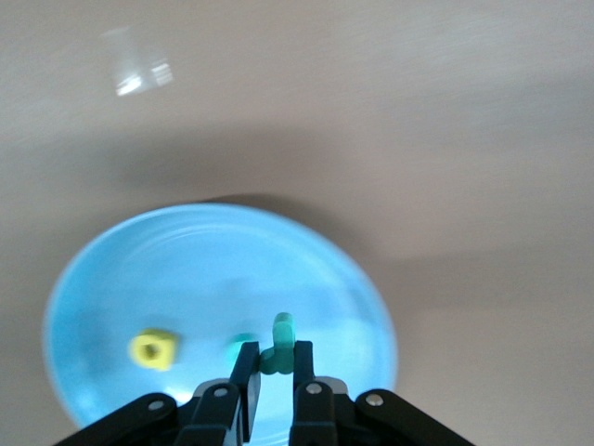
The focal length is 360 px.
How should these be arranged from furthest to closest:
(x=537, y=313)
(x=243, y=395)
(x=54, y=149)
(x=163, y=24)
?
1. (x=537, y=313)
2. (x=54, y=149)
3. (x=163, y=24)
4. (x=243, y=395)

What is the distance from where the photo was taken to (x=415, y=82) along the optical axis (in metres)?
0.181

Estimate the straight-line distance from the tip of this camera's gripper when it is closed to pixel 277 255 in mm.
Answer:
62

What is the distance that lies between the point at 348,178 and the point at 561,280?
0.469ft

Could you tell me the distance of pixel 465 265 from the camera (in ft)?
0.693

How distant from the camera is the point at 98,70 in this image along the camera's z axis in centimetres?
18.2

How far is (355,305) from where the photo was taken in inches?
8.15

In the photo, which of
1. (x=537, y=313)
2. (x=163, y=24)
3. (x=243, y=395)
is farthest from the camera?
(x=537, y=313)

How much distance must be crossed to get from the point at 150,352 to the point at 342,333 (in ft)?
0.401

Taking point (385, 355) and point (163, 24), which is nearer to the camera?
point (163, 24)

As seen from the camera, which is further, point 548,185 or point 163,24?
point 548,185

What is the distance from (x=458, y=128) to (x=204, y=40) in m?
0.136

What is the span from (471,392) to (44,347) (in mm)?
287

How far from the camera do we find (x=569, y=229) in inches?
7.99

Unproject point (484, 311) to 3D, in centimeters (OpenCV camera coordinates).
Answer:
(11.4, 5.2, 22.1)

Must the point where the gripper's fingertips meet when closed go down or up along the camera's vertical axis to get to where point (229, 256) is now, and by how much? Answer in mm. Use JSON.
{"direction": "up", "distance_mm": 45}

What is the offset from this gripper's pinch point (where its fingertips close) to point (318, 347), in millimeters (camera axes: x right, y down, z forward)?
(22, 13, 60)

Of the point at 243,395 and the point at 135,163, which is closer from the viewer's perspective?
the point at 243,395

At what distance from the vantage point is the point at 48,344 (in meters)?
0.203

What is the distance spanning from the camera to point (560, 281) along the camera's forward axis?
0.700 ft

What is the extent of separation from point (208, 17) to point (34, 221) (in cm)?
15.2

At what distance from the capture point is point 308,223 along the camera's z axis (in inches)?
8.07

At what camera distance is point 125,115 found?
0.619 feet

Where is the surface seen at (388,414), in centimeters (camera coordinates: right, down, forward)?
(2.5, 5.4, 10.2)

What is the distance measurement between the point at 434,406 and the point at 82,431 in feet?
0.728

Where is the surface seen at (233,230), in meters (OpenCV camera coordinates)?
(-0.037, 0.002, 0.201)

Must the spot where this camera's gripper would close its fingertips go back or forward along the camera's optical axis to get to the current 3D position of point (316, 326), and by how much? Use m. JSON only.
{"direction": "forward", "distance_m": 0.056}
